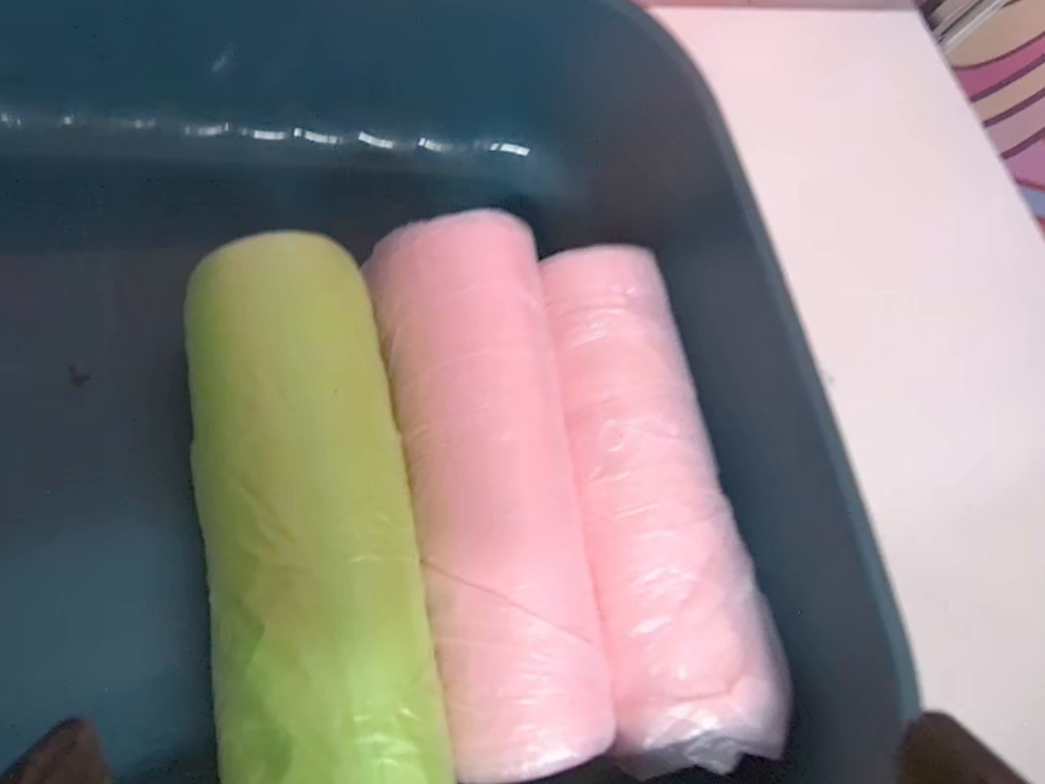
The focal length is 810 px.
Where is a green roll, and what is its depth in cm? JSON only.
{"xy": [332, 732], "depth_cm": 16.7}
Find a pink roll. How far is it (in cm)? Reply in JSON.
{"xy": [453, 269], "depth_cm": 22.5}
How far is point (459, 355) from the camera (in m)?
0.219
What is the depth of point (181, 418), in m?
0.222
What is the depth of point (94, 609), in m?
0.197
